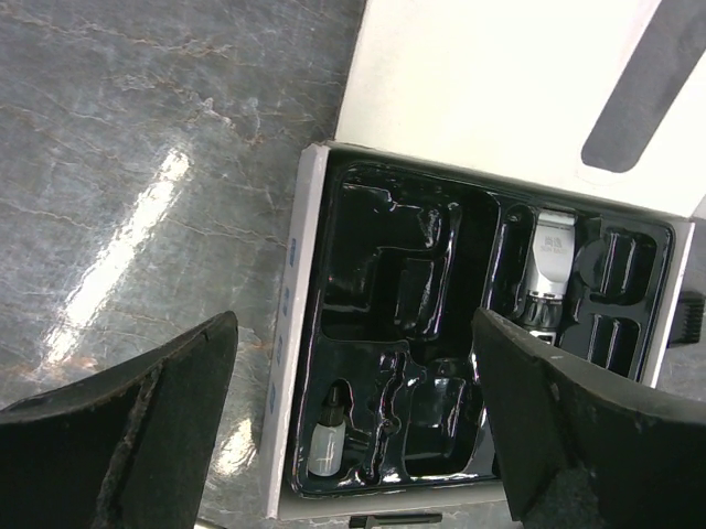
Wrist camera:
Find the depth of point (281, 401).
22.8 centimetres
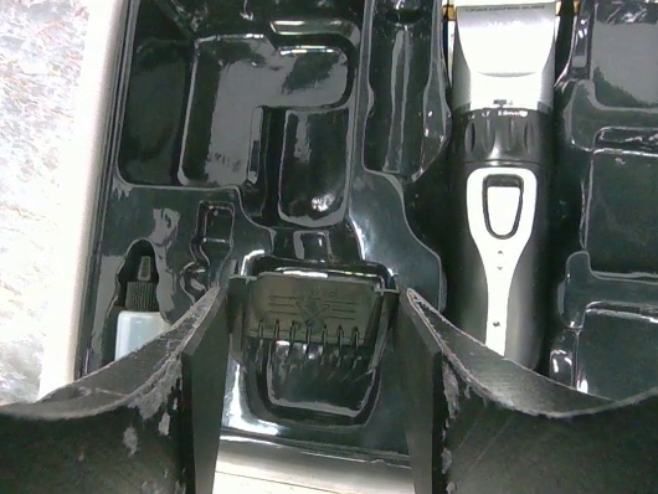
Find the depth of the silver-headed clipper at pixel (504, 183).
17.5 centimetres
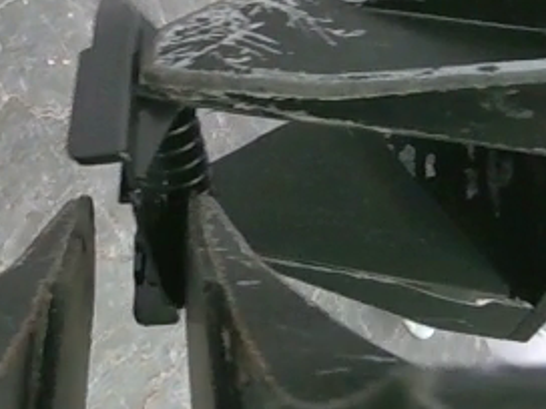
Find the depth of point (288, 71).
12.7 centimetres
